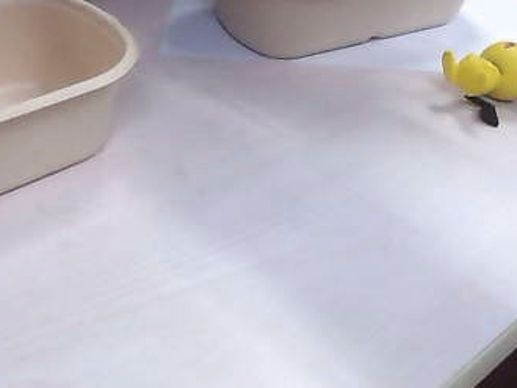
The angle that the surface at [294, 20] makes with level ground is 71°.
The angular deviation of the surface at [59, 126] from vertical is 15°.
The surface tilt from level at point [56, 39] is 74°.
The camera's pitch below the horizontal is 38°.
